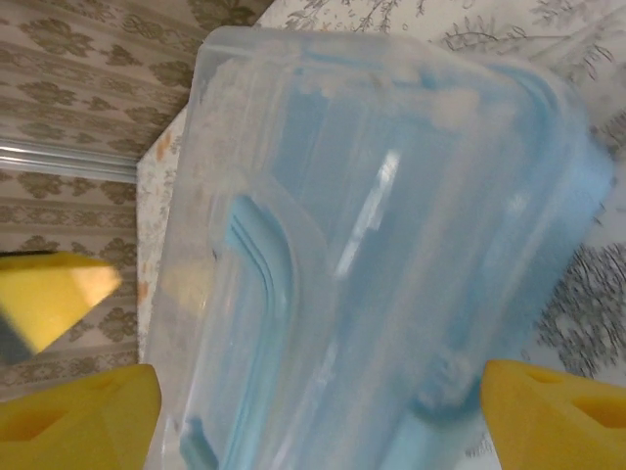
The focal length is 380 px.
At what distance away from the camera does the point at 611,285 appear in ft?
0.501

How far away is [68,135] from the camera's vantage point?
2.211 ft

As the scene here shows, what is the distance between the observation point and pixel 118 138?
702 millimetres

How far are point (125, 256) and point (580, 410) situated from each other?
849mm

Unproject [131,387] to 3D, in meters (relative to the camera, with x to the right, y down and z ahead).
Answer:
(-0.039, 0.033, 0.081)

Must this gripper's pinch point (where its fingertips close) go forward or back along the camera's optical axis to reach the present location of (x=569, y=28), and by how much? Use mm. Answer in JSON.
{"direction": "forward", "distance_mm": 74}

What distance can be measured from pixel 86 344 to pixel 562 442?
83.2cm

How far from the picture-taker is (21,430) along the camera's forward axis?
0.070 meters

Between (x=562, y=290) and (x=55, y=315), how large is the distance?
25.7 cm

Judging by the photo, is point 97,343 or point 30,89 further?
point 97,343

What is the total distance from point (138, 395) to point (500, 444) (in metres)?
0.082

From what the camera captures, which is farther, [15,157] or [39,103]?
[15,157]

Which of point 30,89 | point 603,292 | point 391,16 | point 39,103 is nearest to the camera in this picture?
point 603,292

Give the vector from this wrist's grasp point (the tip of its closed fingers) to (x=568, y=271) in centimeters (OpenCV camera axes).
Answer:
(10.9, -1.9, 7.2)

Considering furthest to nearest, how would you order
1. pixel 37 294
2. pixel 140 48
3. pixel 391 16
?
pixel 140 48, pixel 391 16, pixel 37 294

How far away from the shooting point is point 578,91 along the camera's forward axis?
0.164 meters

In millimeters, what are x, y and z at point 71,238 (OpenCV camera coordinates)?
(-473, 7, 733)

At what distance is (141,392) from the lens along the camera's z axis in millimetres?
85

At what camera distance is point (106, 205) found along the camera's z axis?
0.781 m

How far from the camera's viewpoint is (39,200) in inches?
27.91

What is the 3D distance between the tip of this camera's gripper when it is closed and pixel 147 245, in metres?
0.660

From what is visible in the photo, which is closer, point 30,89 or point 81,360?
point 30,89

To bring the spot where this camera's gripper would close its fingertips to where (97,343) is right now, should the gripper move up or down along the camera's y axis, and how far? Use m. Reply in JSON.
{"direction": "down", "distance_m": 0.174}

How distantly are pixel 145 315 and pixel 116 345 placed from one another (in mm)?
143

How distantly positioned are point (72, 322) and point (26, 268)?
1.58 inches

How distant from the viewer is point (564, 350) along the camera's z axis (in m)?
0.165

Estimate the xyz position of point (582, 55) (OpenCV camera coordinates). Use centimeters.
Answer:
(11.5, -7.8, 16.4)
